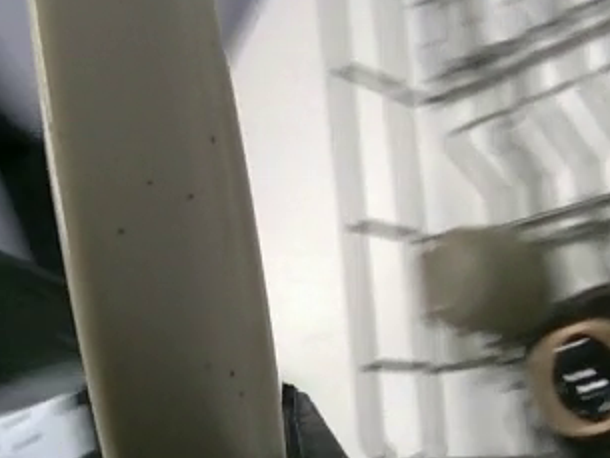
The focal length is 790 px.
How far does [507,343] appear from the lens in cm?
46.8

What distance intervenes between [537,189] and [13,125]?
318 millimetres

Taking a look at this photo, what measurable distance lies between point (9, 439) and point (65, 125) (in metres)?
0.492

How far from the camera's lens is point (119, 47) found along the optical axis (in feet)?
0.245

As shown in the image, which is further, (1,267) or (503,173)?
(503,173)

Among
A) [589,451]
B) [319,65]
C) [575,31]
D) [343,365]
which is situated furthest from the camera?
[319,65]

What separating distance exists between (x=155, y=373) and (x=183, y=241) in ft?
0.041

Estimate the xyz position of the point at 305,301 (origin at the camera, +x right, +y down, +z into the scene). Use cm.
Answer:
(0.0, 5.8, 62.0)

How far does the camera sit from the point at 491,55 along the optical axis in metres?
0.528

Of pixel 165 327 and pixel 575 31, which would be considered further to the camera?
pixel 575 31

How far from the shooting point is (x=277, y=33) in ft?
2.284

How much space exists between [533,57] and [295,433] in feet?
1.436

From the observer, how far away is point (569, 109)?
0.482m

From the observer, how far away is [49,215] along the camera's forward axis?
29.5 cm

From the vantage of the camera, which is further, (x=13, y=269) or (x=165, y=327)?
(x=13, y=269)

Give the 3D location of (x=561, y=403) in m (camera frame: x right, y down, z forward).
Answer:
(0.123, 0.084, 0.376)

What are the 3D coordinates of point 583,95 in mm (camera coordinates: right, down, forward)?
(163, -77, 477)

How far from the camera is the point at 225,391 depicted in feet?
0.245

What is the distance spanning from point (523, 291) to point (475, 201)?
0.090 meters

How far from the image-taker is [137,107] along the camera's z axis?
0.074 metres

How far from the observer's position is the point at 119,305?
0.235 feet

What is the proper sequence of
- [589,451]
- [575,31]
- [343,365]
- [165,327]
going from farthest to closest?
[343,365], [575,31], [589,451], [165,327]

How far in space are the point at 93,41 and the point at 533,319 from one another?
416 millimetres
